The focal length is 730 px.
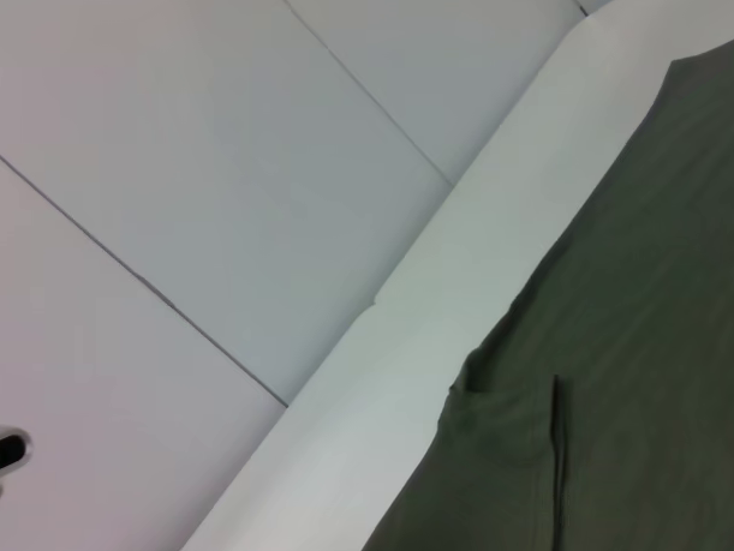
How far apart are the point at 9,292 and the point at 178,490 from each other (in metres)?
0.281

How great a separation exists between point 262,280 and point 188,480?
0.247 m

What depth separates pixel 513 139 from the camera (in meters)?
0.937

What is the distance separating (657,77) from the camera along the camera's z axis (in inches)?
28.23

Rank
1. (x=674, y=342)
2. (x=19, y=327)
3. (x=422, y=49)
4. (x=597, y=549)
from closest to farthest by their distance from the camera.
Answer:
(x=597, y=549), (x=674, y=342), (x=19, y=327), (x=422, y=49)

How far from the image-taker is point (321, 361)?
3.001 ft

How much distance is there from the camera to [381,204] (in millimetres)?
978

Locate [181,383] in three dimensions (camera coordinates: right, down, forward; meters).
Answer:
(-0.212, 0.124, 0.838)

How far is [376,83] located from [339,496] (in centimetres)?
59.1

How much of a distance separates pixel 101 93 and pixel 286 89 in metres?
0.222

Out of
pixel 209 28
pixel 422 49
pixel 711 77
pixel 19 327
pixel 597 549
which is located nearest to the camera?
pixel 597 549

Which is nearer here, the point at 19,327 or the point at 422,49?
the point at 19,327

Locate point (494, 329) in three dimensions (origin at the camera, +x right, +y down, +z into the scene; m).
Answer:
(0.099, 0.042, 0.562)

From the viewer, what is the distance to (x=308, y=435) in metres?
0.744

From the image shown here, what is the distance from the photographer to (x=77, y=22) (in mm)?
817

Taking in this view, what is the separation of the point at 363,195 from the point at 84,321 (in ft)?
1.245

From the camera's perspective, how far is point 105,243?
0.814 m

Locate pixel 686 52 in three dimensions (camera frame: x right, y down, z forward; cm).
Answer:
(30.9, -21.6, 70.9)

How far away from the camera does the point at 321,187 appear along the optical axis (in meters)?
0.939

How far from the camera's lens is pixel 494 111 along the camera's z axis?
1.072 m

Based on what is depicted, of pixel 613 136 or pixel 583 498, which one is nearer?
pixel 583 498

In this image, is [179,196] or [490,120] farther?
[490,120]

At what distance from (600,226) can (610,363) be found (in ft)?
0.563
